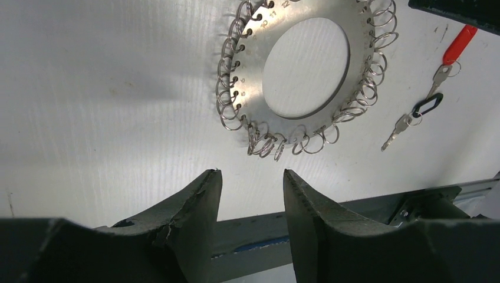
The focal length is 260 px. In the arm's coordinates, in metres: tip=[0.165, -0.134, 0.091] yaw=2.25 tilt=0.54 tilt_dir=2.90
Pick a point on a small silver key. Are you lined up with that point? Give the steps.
Small silver key: pixel (441, 75)
Spot straight below the gripper: (219, 132)
Error right in the picture ~ 0.238 m
Error up in the picture ~ 0.018 m
Picture right, in the arm's axes = (cos(yaw), sin(yaw)) = (cos(2.25), sin(2.25)) = (-0.628, 0.778)
Picture up, in the arm's axes = (-sin(yaw), cos(yaw)) = (-0.778, -0.628)
Move = error right * picture right + error up * picture up = 0.238 * (-0.628, 0.778) + 0.018 * (-0.778, -0.628) = (-0.163, 0.174) m
Goal = tip + move = (0.165, -0.134) + (-0.163, 0.174) = (0.002, 0.040) m
Length of the move = sqrt((-0.163)**2 + 0.174**2) = 0.238 m
Lined up (within 0.02 m)? 0.238 >= 0.02, so no
